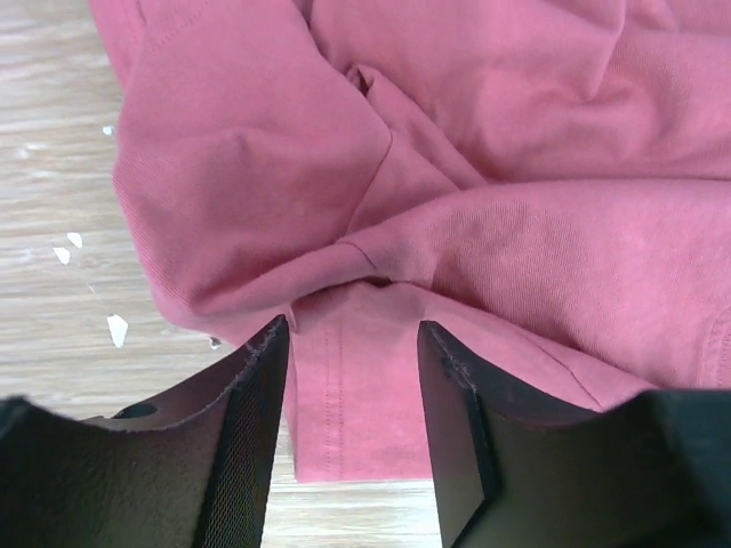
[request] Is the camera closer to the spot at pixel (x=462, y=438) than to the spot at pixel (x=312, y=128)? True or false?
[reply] true
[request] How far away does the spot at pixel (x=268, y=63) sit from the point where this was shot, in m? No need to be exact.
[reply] about 0.15 m
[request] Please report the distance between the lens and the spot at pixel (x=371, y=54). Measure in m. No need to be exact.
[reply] about 0.15 m
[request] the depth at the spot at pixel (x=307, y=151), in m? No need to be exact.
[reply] about 0.15 m
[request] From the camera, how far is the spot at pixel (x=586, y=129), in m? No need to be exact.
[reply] about 0.16 m
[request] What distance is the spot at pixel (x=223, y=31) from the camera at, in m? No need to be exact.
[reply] about 0.15 m
